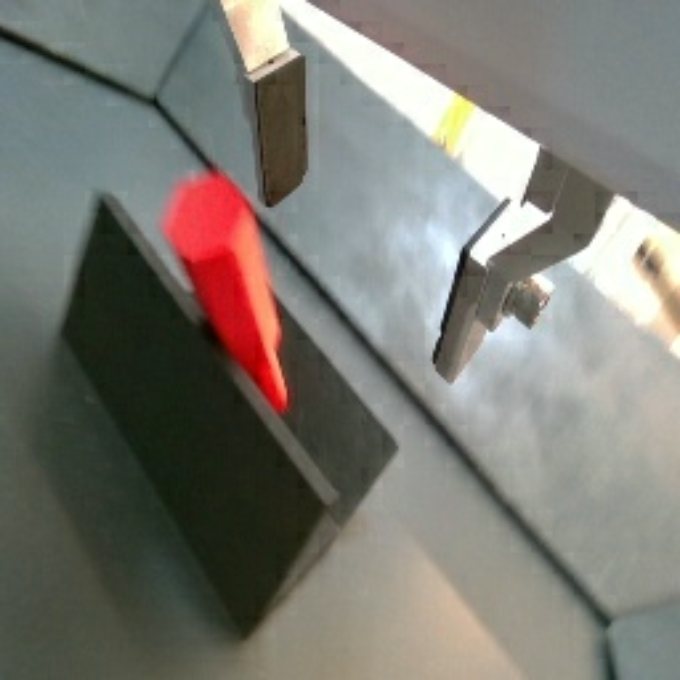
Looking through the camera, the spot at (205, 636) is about 12.4 centimetres away.
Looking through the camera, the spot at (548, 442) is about 32.9 centimetres away.
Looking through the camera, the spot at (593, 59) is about 7.4 centimetres away.
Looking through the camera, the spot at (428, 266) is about 38.5 centimetres away.
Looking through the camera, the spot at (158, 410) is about 14.3 centimetres away.
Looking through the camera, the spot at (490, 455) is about 32.5 centimetres away.
